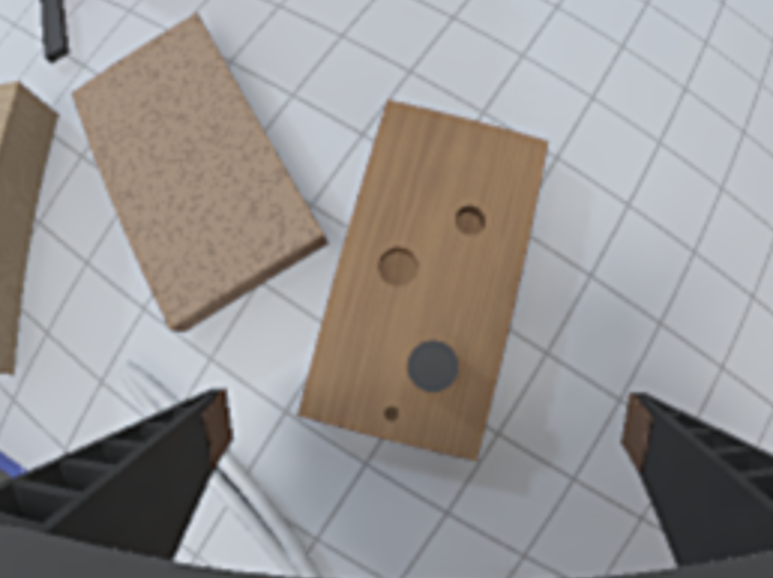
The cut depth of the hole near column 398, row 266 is 0.8 centimetres.
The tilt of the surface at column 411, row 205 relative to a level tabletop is 0 deg.
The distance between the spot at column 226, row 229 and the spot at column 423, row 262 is 6.7 centimetres.
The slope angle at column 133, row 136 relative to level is 0 deg.
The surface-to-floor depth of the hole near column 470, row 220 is 0.9 centimetres.
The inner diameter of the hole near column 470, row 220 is 1.1 centimetres.
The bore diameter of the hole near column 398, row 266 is 1.3 centimetres.
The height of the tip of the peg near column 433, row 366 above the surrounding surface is 1.1 centimetres.
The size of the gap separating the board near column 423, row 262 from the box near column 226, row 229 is 0.6 centimetres.
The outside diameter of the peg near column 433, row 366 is 1.6 centimetres.
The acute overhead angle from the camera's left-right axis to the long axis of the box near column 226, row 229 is 59 deg.
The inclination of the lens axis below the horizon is 81 deg.
